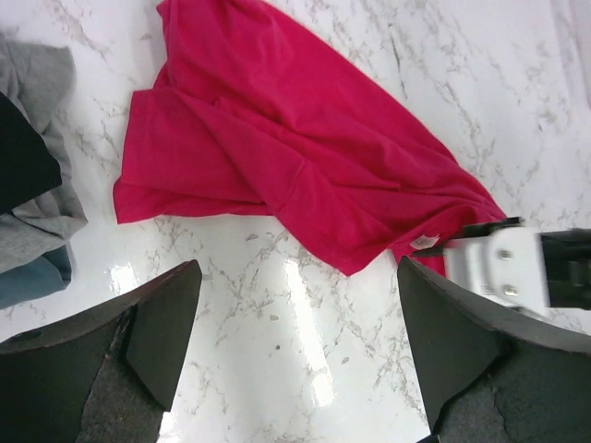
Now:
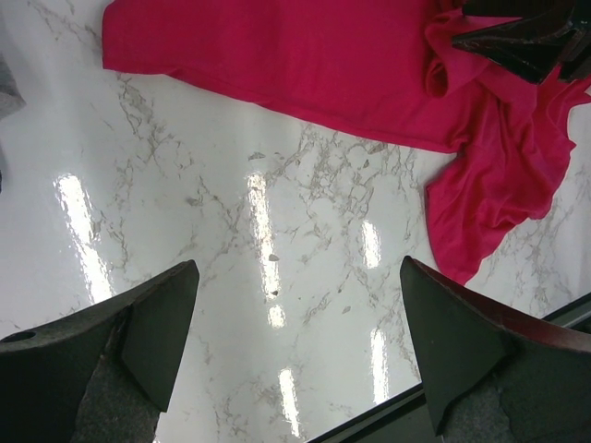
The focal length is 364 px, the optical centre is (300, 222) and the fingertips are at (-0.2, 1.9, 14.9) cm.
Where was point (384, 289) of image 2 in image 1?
[379, 339]
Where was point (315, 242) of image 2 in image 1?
[308, 302]
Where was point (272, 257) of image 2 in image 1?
[273, 316]
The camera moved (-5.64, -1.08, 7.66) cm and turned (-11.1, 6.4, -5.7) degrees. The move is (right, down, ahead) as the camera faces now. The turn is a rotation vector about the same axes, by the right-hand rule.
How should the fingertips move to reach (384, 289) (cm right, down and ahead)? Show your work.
Same point in image 1: (379, 339)
Lens distortion: small
Without the rotation = (379, 339) rotated by (11.1, -6.4, 5.7) degrees = (327, 269)
Shift in x = 327 - 384 = -57 px
Pixels from centre = 327 - 300 = 27 px
Depth = (focal length * move right - pixels from centre * move ahead) / shift = (364 * (-5.64) - 27 * 7.66) / (-57) = (-2052.96 - 206.82) / (-57) = -2259.78 / (-57) = 39.6 cm
Right of the camera = (x - centre x) * depth / focal length = (384 - 300) * 39.6 / 364 = 9.1 cm
Down from the camera = (y - centre y) * depth / focal length = (289 - 222) * 39.6 / 364 = 7.3 cm
From the fingertips = (right, down, depth) - fingertips = (9.1, 7.3, 39.6) - (-0.2, 1.9, 14.9) = (9.3, 5.4, 24.7) cm
Between the fingers? no
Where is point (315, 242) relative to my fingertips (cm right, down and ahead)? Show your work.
Same point in image 1: (308, 302)
Lens distortion: small
Without the rotation = (308, 302) rotated by (11.1, -6.4, 5.7) degrees = (263, 229)
Shift in x = 263 - 315 = -52 px
Pixels from centre = 263 - 300 = -37 px
Depth = (focal length * move right - pixels from centre * move ahead) / shift = (364 * (-5.64) - (-37) * 7.66) / (-52) = (-2052.96 - (-283.42)) / (-52) = -1769.54 / (-52) = 34.0 cm
Right of the camera = (x - centre x) * depth / focal length = (315 - 300) * 34.0 / 364 = 1.4 cm
Down from the camera = (y - centre y) * depth / focal length = (242 - 222) * 34.0 / 364 = 1.9 cm
From the fingertips = (right, down, depth) - fingertips = (1.4, 1.9, 34.0) - (-0.2, 1.9, 14.9) = (1.6, 0.0, 19.1) cm
Between the fingers? no
